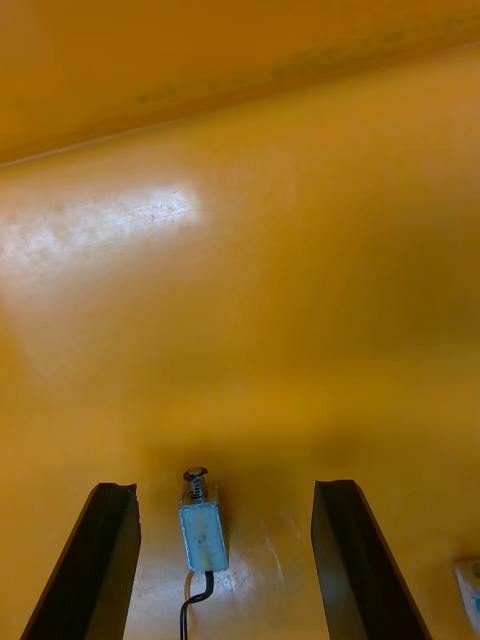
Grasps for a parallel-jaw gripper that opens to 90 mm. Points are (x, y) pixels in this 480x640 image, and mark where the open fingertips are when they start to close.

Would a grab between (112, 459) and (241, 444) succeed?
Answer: No

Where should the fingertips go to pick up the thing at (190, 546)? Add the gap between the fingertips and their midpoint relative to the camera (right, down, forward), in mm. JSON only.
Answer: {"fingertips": [[149, 537], [265, 547]], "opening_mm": 35, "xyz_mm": [-7, 70, 118]}

